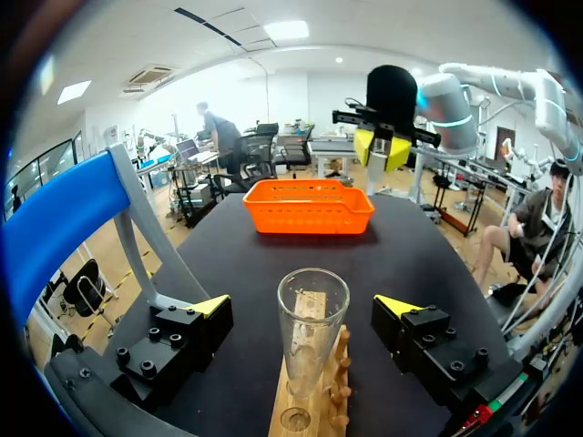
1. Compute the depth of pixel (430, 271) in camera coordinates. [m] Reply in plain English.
The distance between the lens and pixel (430, 271) is 0.32 m.
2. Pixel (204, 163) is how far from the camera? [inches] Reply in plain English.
Pixel (204, 163) has a depth from the camera of 65 in.
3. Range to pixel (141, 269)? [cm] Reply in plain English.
The camera is separated from pixel (141, 269) by 22 cm.
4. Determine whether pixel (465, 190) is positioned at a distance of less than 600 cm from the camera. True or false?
true
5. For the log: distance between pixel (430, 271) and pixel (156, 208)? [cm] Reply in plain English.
A straight line from pixel (430, 271) to pixel (156, 208) would be 326 cm long.
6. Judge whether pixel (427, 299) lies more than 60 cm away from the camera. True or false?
false
